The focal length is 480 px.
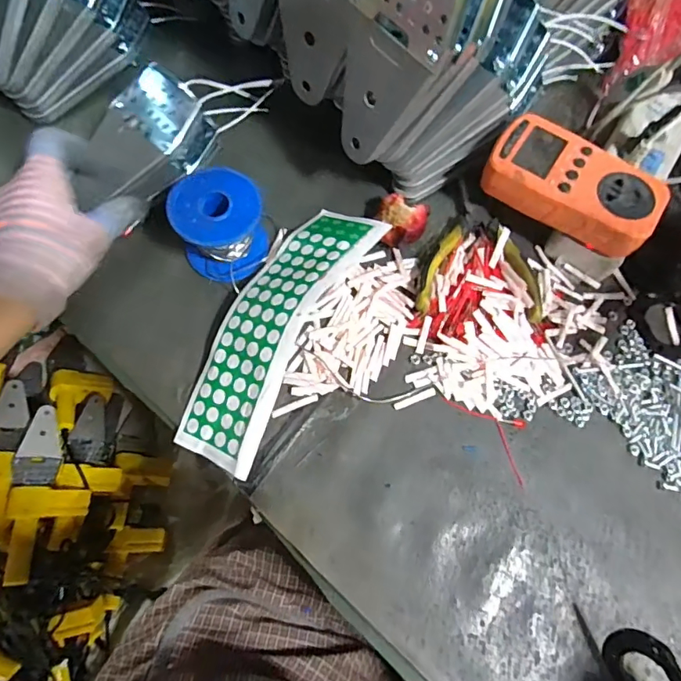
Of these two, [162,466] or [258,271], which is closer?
[258,271]

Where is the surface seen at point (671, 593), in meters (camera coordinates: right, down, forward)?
(0.223, 0.169, 0.324)

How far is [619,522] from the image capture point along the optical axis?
1.100 ft

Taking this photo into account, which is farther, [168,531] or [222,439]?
[168,531]

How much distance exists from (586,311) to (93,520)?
3.188 feet

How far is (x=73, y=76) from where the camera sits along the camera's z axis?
0.418 meters

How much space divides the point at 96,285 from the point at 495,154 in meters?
0.327

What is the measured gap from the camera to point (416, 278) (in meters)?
0.385

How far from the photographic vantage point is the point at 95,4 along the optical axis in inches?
15.28

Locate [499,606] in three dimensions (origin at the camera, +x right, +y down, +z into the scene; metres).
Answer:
(0.104, 0.172, 0.319)

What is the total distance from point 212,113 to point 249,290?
0.508 feet

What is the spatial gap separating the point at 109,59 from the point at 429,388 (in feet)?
1.308

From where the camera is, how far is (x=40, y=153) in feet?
1.048

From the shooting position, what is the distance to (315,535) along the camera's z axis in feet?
1.108

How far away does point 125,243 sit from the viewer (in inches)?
15.61

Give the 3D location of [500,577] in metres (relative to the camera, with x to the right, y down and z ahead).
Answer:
(0.107, 0.156, 0.324)

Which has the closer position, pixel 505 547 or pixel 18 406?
pixel 505 547

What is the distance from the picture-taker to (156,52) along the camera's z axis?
45.3cm

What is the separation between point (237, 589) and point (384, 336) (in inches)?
10.68

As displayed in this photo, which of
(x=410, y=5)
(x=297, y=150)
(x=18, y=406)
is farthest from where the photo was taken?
(x=18, y=406)

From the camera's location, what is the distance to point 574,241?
1.218 ft

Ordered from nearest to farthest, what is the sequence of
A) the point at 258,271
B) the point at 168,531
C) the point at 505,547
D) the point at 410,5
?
the point at 410,5, the point at 505,547, the point at 258,271, the point at 168,531

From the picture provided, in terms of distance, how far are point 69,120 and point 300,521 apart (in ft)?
1.322
